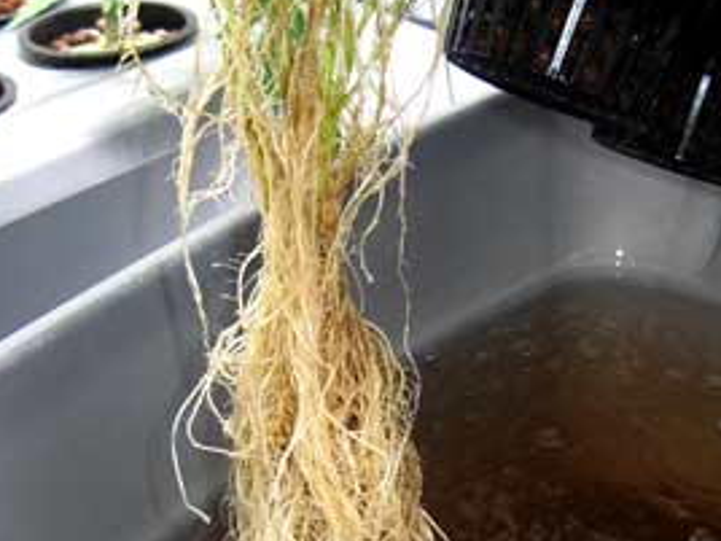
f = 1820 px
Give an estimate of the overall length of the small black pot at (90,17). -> 4.5 inches
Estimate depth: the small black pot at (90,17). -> 46.6 inches
